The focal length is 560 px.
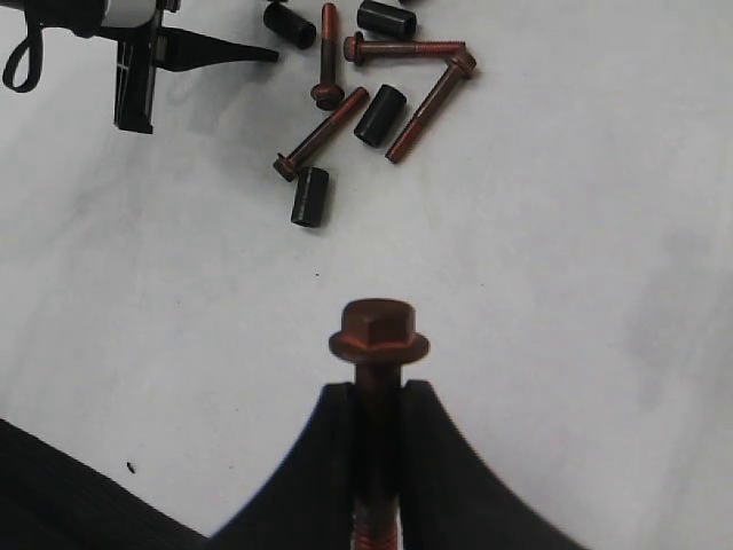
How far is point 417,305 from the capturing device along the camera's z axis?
0.316 m

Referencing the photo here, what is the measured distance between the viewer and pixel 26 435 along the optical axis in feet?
1.265

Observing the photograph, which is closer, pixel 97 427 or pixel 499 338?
pixel 499 338

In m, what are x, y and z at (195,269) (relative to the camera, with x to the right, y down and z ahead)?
(-0.115, 0.011, 0.370)

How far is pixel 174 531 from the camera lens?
13.02 inches

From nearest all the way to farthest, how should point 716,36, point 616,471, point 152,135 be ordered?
point 616,471 < point 716,36 < point 152,135

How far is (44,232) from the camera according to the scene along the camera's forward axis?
422 mm

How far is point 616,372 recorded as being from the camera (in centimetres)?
27.6

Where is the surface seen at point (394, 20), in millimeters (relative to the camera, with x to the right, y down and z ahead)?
(14, -139, 340)

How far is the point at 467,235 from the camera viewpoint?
0.315m

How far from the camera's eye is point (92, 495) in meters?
0.355

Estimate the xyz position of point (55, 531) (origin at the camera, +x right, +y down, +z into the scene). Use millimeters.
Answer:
(-198, 175, 357)

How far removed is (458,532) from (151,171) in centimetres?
38.3

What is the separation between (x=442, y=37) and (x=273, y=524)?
0.328 m

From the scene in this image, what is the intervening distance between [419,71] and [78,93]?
0.896 ft

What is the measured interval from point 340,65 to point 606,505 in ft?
0.954

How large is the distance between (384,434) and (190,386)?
0.278 metres

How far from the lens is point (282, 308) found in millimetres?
343

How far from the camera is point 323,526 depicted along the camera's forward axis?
7.0 centimetres

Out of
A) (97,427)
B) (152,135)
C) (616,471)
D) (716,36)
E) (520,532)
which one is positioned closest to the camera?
(520,532)

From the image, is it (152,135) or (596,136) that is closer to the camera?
(596,136)

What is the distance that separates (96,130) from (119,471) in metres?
0.244

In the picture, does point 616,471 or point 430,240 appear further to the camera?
point 430,240
